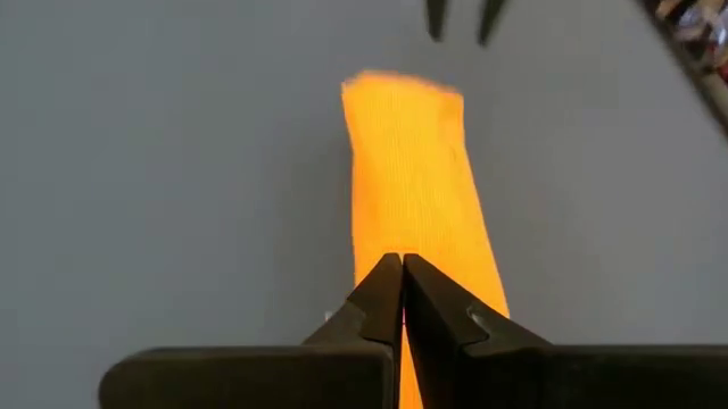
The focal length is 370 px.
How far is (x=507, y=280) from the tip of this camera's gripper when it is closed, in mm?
94

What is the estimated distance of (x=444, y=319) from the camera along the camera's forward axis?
67 mm

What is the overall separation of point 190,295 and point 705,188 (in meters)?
0.29

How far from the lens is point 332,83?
0.729ft

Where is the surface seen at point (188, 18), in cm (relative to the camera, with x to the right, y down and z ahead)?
(-11.5, -12.1, 23.4)

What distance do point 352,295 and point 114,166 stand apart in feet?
0.56

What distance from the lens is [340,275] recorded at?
0.571 feet

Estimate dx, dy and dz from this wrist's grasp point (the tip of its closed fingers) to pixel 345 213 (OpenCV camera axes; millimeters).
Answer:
(-21, -16, 78)

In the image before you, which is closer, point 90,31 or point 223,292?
point 223,292

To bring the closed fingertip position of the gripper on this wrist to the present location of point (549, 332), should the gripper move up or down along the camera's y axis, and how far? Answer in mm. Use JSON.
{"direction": "down", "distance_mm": 40}

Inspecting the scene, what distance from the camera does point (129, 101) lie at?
0.664 ft

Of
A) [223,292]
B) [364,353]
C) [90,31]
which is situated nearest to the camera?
[364,353]

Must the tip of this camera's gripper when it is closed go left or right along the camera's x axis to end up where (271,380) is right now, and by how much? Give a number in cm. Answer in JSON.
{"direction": "left", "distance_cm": 1.9}

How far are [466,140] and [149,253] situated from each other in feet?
0.58

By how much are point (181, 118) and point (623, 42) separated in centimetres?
30.6

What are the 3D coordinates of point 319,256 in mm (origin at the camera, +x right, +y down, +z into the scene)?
(-23, 23, 177)

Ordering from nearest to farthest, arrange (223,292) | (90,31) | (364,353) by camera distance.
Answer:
(364,353), (223,292), (90,31)

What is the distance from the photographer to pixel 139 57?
0.22m

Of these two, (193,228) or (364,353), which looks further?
(193,228)

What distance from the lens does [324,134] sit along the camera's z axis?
20.7 centimetres

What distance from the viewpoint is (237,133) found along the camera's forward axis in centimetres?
20.2

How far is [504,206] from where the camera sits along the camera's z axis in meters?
0.20

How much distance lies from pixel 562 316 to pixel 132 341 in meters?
0.19

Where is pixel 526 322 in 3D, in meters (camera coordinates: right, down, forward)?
(0.075, 0.054, 0.173)

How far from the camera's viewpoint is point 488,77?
0.24 metres

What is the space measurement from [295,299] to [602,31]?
28.8 cm
